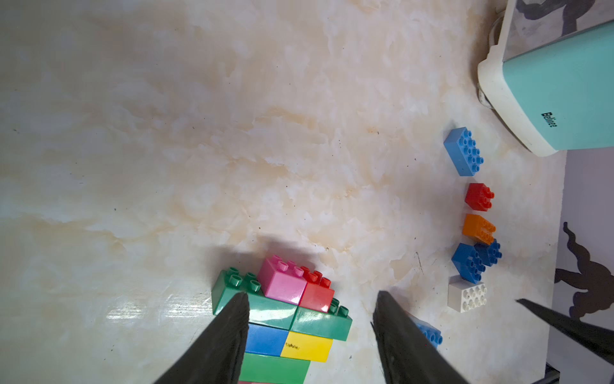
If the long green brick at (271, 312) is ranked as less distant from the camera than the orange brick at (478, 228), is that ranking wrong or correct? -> correct
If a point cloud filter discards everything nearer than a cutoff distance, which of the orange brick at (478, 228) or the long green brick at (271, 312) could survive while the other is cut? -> the orange brick
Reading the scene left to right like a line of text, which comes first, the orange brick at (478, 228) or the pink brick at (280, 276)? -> the pink brick
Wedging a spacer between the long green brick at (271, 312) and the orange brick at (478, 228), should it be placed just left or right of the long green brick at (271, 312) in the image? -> right
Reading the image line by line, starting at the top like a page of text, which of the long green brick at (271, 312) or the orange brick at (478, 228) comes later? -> the long green brick
